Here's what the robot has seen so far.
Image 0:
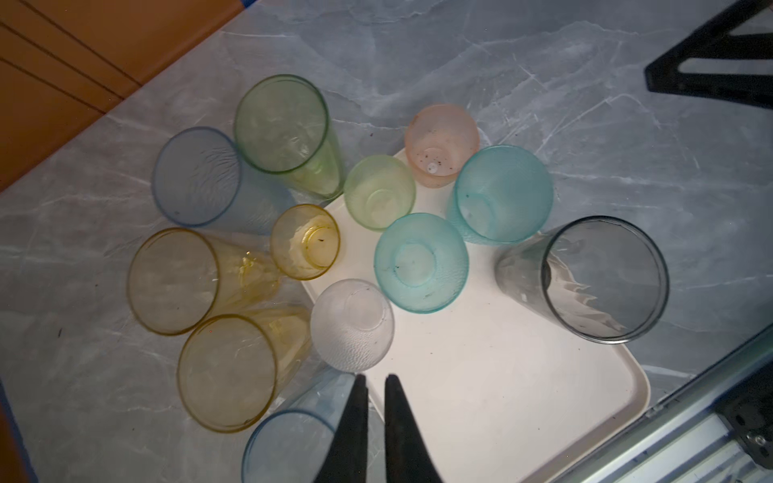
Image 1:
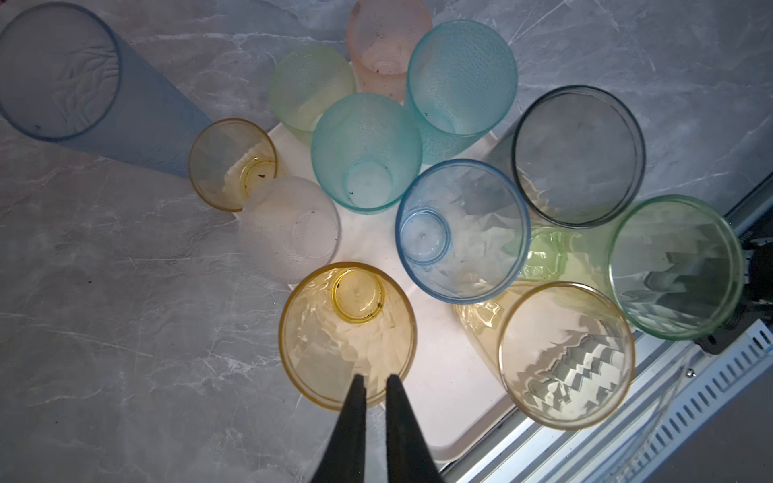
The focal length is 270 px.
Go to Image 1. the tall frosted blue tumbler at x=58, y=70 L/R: left
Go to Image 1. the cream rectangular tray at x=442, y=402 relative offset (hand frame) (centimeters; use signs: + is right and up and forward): [7.5, -20.0, 12.9]
